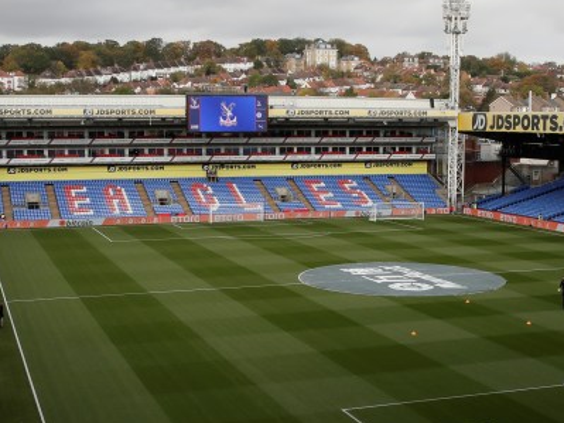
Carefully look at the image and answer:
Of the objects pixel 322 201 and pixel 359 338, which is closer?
pixel 359 338

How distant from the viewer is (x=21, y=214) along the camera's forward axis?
62942 mm

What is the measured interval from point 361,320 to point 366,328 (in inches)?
52.5

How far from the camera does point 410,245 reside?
172 ft

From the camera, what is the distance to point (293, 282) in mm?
40318

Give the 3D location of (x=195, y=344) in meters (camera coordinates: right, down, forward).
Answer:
(-2.75, 4.24, 29.24)

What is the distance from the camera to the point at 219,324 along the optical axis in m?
32.0

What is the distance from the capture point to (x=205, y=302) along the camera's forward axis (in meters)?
35.9

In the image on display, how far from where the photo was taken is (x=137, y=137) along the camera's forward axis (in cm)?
7248

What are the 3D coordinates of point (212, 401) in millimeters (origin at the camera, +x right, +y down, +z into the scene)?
(-1785, 4877, 23507)

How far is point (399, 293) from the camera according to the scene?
37.5m

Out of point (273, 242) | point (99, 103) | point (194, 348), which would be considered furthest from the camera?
point (99, 103)

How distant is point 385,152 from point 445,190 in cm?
654

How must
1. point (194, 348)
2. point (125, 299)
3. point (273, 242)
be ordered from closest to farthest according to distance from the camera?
point (194, 348)
point (125, 299)
point (273, 242)

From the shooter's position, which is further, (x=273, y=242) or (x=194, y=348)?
(x=273, y=242)

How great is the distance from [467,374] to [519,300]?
1126cm

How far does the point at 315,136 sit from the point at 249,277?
122 ft

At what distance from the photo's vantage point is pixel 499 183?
3139 inches

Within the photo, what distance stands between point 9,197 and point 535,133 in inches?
1459

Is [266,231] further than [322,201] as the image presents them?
No

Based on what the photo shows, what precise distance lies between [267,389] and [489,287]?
17143mm

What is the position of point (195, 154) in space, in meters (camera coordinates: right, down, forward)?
(-6.83, -4.43, 73.64)

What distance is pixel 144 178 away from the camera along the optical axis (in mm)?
71246
